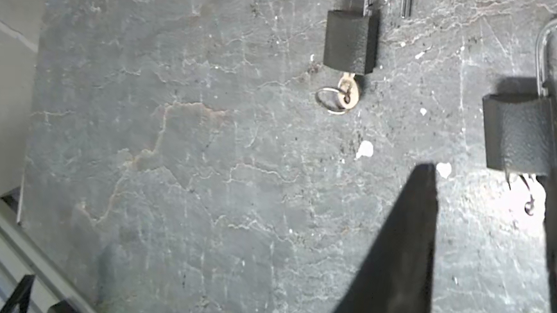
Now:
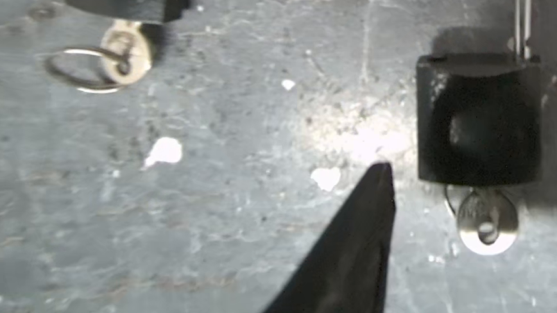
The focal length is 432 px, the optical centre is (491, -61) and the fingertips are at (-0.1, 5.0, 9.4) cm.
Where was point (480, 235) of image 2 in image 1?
[526, 212]
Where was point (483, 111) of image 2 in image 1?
[518, 127]
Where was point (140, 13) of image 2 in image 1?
[354, 69]
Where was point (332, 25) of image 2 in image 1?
[444, 76]
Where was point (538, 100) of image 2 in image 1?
[556, 124]
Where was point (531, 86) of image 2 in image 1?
[544, 113]
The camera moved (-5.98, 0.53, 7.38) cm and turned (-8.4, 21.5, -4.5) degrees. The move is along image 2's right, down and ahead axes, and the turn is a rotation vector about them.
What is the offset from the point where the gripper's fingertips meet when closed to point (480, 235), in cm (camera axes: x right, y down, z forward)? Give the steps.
Match in image 1: (526, 212)
Lens distortion: small
With the camera's turn undone = (526, 212) rotated by (8.4, -21.5, 4.5) degrees = (345, 136)
Parallax in x = 345 - 480 = -135 px
Pixels from centre = 345 - 491 = -146 px
Depth = (focal length * move right - pixels from centre * move ahead) / parallax = (432 * (-5.98) - (-146) * 7.38) / (-135) = (-2583.36 - (-1077.48)) / (-135) = -1505.88 / (-135) = 11.2 cm
Right of the camera ≈ -0.3 cm
Down from the camera ≈ 7.3 cm
From the fingertips = (right, down, depth) - fingertips = (-0.3, 7.3, 11.2) - (-0.1, 5.0, 9.4) = (-0.2, 2.3, 1.8) cm
Is that point where the fingertips would close? no
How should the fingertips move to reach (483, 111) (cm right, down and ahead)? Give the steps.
Match in image 1: (518, 127)
Lens distortion: small
With the camera's turn undone = (518, 127) rotated by (8.4, -21.5, 4.5) degrees = (341, 58)
Parallax in x = 341 - 483 = -142 px
Pixels from centre = 341 - 491 = -150 px
Depth = (focal length * move right - pixels from centre * move ahead) / parallax = (432 * (-5.98) - (-150) * 7.38) / (-142) = (-2583.36 - (-1107)) / (-142) = -1476.36 / (-142) = 10.4 cm
Right of the camera ≈ -0.2 cm
Down from the camera ≈ 3.9 cm
From the fingertips = (right, down, depth) - fingertips = (-0.2, 3.9, 10.4) - (-0.1, 5.0, 9.4) = (-0.1, -1.1, 1.0) cm
Is that point where the fingertips would close? maybe
